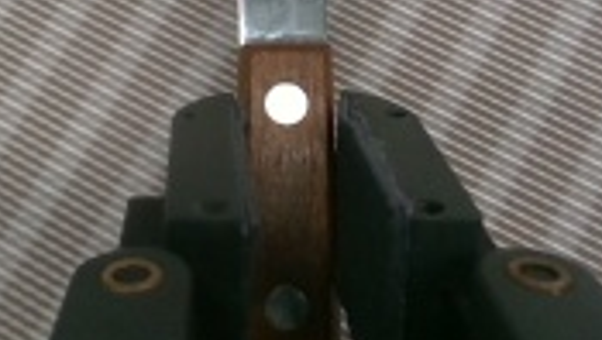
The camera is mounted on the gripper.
**camera to the surface at (531,18) distance pls
In centimetres, please.**
The camera is 13.1 cm from the surface at (531,18).

**The surface at (8,80) or the surface at (586,290), which one's closer?**
Should be the surface at (586,290).

**Kindly provide the distance between the wooden-handled steel knife near (283,12) and the surface at (507,218). In centimetres, please.**
About 5.2 cm.

**Would you say the wooden-handled steel knife near (283,12) sits under 19 cm away from the camera? Return a boolean.**
True

**quick q: the surface at (304,46) farther from cam than the surface at (507,290)? Return a boolean.**
True

